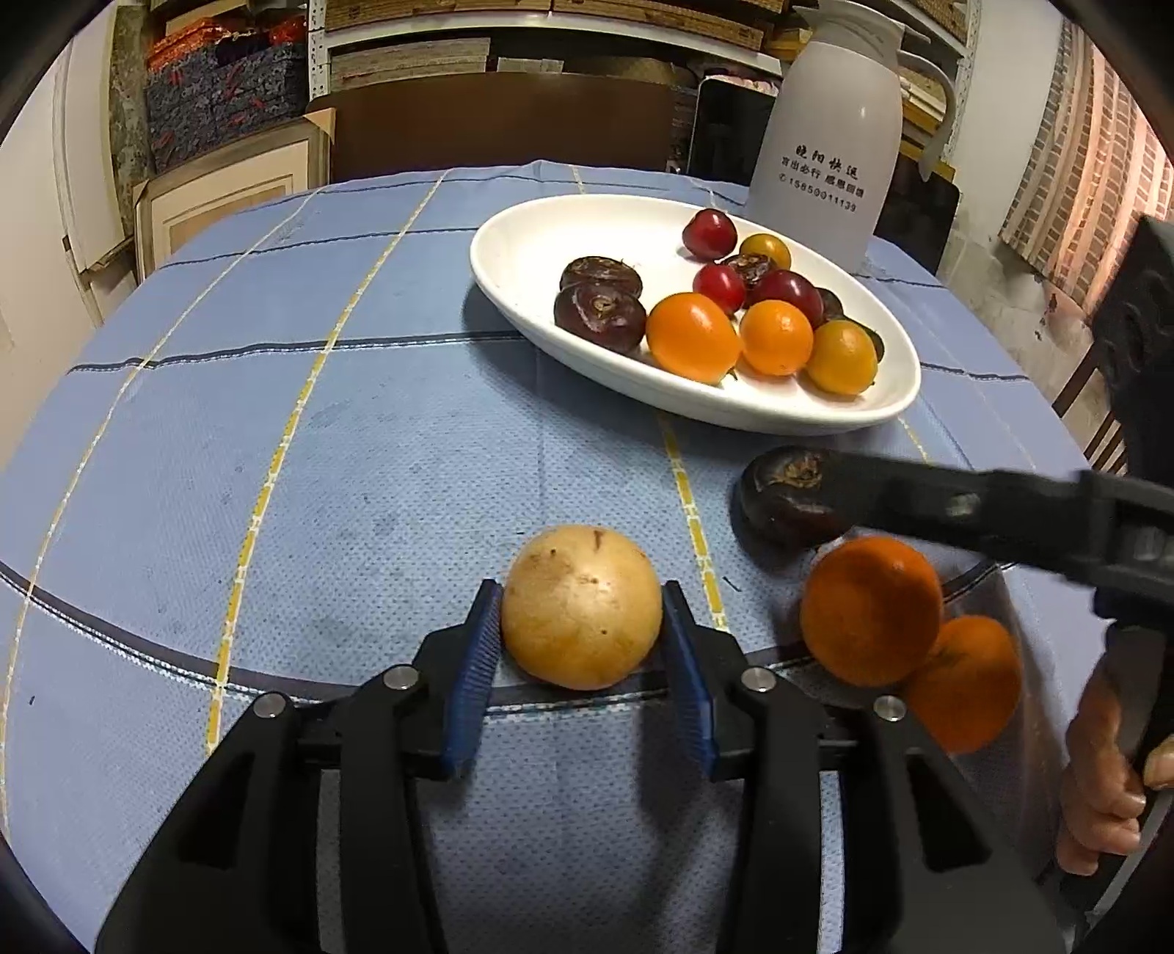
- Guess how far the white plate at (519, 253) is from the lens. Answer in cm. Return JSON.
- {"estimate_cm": 23.4}
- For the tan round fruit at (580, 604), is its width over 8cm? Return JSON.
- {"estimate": false}
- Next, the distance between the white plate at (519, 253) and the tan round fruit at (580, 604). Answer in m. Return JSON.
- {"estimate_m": 0.212}
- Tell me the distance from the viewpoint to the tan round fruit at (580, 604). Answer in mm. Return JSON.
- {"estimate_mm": 99}
